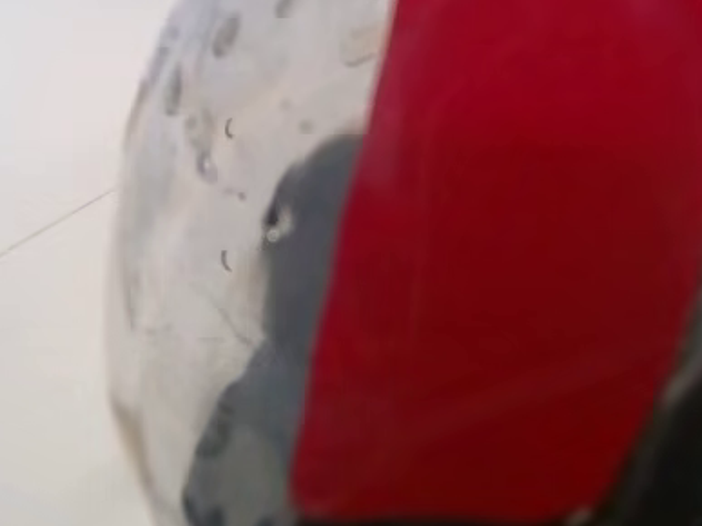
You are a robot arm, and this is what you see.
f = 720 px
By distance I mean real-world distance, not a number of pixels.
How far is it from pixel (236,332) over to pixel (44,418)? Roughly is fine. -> approx. 0.11 m
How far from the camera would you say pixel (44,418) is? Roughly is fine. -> approx. 0.24 m
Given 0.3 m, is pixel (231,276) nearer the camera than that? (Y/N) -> Y
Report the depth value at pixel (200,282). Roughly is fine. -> approx. 0.20 m
